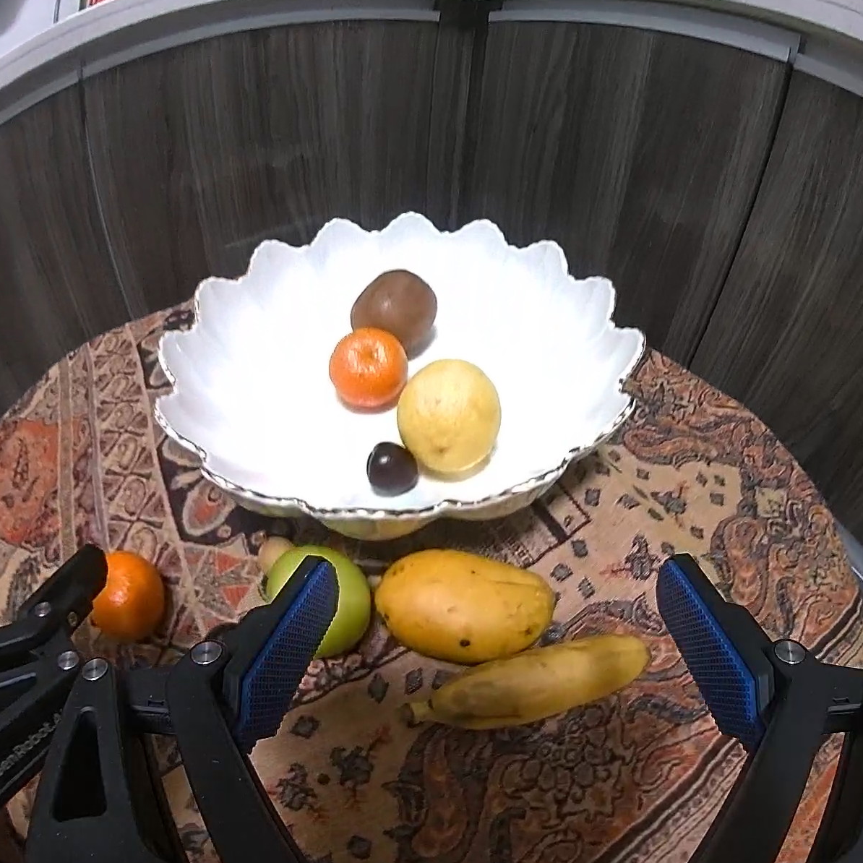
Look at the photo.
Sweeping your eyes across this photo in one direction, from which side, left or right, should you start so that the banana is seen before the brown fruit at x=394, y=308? right
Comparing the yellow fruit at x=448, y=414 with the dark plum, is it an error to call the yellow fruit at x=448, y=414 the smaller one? yes
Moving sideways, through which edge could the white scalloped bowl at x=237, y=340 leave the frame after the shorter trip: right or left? left
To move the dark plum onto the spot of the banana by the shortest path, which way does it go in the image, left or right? right
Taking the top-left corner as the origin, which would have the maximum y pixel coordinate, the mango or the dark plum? the mango
